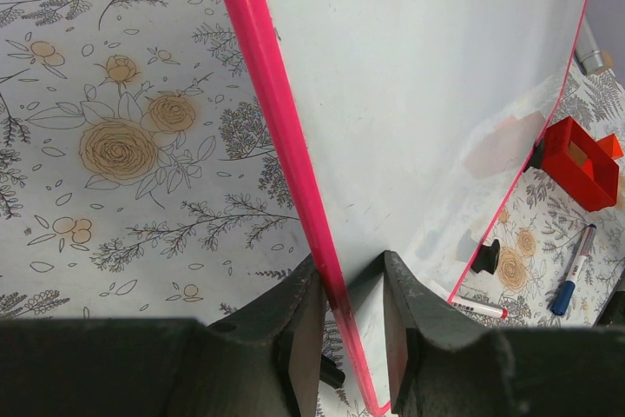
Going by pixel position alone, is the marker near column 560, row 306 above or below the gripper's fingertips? Below.
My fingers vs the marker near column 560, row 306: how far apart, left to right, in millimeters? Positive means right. +198
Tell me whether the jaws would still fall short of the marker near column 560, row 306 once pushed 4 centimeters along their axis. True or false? True.
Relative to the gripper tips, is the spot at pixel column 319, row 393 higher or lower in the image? Lower.
